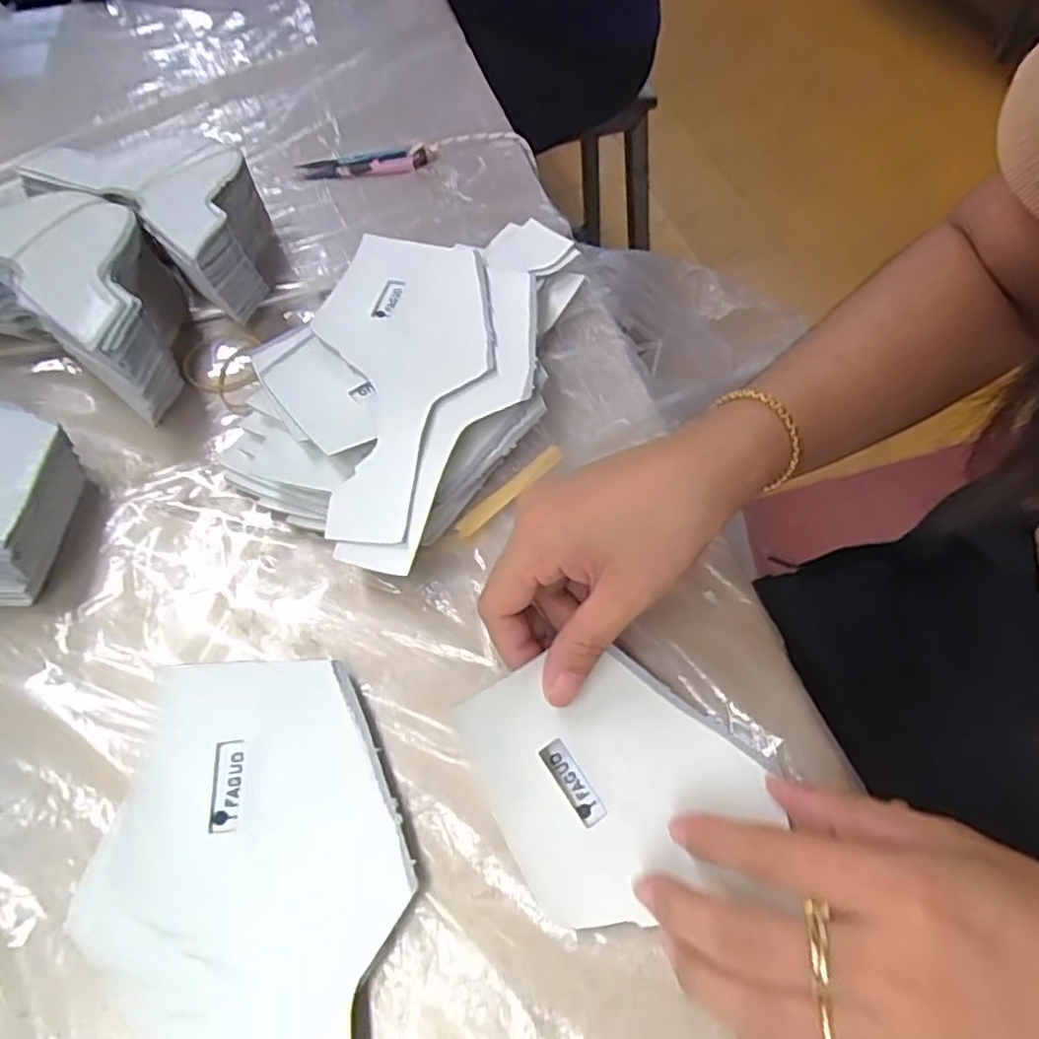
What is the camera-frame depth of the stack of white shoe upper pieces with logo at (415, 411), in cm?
39.4
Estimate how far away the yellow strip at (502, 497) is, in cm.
36.1
